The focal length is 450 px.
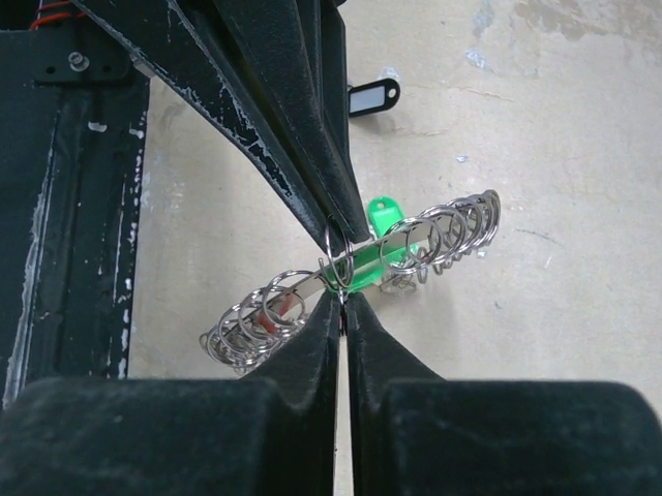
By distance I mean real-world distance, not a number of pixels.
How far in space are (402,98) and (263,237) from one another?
0.145m

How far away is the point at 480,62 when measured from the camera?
33.9 cm

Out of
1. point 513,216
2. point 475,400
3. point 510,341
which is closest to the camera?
point 475,400

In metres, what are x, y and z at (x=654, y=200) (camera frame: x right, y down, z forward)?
(0.227, -0.033, 0.304)

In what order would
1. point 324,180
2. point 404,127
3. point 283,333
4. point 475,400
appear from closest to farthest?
point 475,400 → point 324,180 → point 283,333 → point 404,127

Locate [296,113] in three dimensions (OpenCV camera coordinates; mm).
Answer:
(-9, -33, 112)

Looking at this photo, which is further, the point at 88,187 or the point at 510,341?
the point at 88,187

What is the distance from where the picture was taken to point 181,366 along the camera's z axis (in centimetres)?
28.1

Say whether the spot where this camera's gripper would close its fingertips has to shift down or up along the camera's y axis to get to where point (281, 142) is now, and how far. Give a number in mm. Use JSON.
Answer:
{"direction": "up", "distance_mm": 45}

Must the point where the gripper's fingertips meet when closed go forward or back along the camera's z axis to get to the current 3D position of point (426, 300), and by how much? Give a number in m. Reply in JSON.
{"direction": "forward", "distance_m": 0.139}

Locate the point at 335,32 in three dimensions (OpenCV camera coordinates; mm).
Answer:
(2, -71, 149)

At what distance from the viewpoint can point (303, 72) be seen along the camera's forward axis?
0.353 ft

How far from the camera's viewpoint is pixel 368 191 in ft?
1.021

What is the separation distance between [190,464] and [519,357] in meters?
0.283

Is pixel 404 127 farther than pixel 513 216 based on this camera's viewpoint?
Yes

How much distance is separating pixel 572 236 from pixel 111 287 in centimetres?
30.8

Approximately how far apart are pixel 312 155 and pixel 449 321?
0.198 meters

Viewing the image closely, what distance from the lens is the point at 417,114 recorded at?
0.327 metres

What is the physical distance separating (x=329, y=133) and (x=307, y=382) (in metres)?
0.075

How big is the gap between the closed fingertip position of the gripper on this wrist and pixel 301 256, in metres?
0.152

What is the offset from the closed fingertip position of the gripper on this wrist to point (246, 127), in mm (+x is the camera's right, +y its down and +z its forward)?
(-25, -48, -36)

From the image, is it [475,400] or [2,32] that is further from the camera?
[2,32]

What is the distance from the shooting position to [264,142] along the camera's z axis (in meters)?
0.115

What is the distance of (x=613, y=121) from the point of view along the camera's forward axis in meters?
0.322

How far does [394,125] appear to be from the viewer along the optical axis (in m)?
0.325

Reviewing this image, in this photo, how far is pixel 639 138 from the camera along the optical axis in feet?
1.042

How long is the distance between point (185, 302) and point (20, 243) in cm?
11.6
